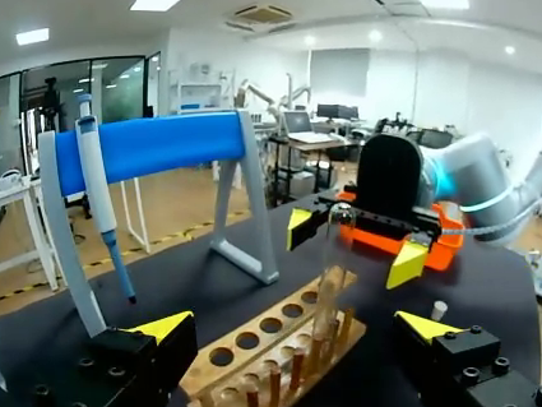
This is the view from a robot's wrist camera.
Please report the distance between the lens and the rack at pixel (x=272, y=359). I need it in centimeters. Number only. 27.2
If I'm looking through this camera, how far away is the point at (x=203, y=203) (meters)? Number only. 2.907
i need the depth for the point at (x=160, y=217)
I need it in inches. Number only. 100.9
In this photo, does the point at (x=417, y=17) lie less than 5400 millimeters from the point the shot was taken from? Yep.
